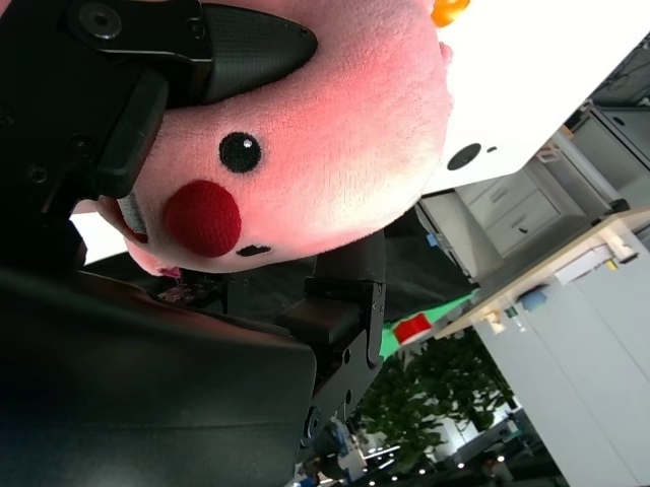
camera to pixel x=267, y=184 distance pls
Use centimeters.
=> 8.3 centimeters
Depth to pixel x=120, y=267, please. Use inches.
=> 17.6 inches
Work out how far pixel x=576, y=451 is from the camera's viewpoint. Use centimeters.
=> 219.1 centimeters
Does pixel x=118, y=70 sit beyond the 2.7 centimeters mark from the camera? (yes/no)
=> Yes
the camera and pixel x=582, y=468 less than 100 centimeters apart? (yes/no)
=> No
